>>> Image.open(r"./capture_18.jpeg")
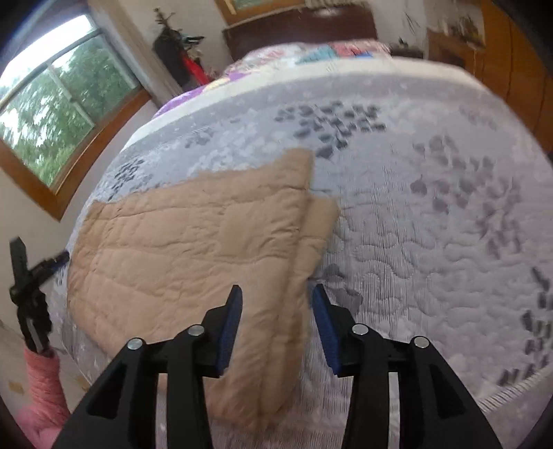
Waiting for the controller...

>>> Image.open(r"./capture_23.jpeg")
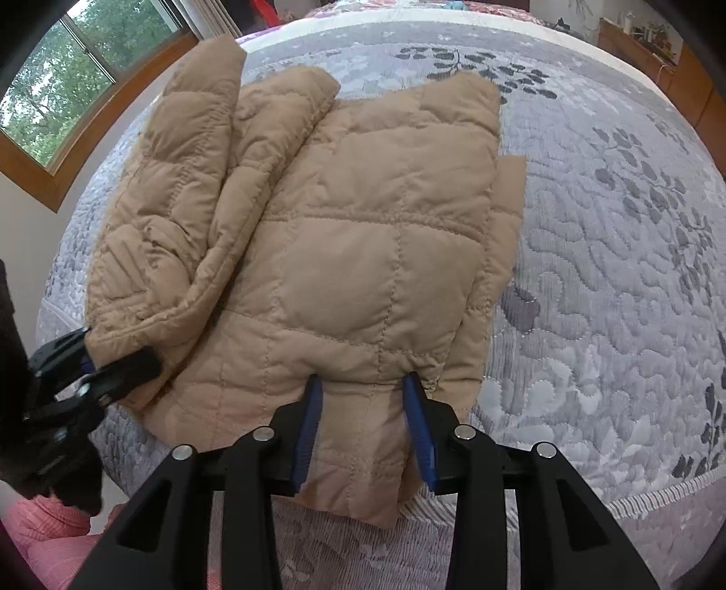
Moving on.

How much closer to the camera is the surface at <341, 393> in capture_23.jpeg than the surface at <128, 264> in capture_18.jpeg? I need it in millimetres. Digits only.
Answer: 148
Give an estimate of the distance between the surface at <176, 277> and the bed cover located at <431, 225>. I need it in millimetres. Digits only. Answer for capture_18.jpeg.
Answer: 286
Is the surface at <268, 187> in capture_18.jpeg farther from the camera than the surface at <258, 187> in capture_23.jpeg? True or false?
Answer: True
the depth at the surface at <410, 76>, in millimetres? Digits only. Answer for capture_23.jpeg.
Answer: 221
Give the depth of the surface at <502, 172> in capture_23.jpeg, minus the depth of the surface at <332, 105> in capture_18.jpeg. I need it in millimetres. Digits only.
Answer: -215
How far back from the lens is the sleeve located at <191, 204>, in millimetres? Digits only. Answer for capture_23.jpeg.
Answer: 135
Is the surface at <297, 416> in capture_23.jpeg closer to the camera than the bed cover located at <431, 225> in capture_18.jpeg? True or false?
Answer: True
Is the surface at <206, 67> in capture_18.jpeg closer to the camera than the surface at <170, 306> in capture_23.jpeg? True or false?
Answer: False
